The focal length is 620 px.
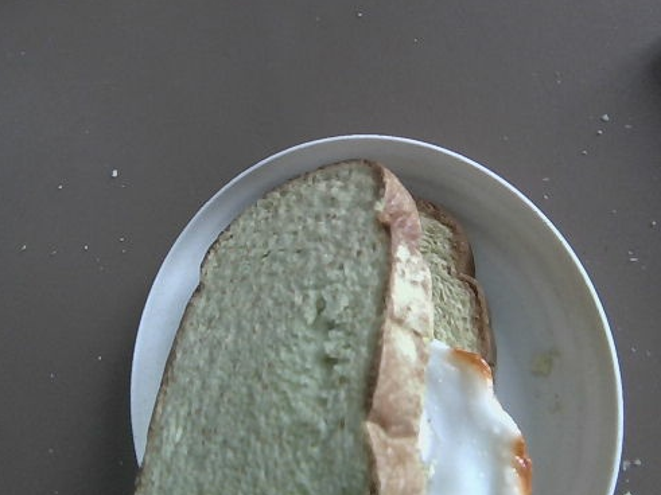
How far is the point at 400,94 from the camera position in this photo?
282mm

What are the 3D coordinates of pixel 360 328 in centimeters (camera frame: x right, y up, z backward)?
(0.7, -2.0, -15.8)

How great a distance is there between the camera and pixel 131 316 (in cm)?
32.2

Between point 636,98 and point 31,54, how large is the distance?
0.35m

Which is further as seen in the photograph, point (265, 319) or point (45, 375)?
point (45, 375)

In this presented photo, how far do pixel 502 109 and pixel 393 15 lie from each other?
0.07 meters

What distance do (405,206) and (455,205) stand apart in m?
0.08

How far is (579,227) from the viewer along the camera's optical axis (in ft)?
0.80

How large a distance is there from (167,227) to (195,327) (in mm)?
132

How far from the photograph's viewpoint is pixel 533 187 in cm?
25.2

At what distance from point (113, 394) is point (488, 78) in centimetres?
23.7

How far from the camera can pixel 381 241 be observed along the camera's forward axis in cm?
16.8

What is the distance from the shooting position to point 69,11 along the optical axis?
37.8 centimetres

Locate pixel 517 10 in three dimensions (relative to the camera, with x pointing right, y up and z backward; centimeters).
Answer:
(8.1, 10.3, -26.6)

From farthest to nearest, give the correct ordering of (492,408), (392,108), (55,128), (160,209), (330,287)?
(55,128) → (160,209) → (392,108) → (492,408) → (330,287)

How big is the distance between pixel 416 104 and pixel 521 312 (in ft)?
0.34

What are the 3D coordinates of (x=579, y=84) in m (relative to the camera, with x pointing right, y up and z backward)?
(0.101, 0.066, -0.251)

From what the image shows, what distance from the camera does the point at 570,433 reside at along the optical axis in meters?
0.23

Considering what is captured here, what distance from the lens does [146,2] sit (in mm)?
354

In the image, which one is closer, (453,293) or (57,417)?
(453,293)

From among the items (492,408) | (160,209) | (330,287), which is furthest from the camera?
(160,209)

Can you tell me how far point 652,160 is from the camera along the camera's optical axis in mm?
236
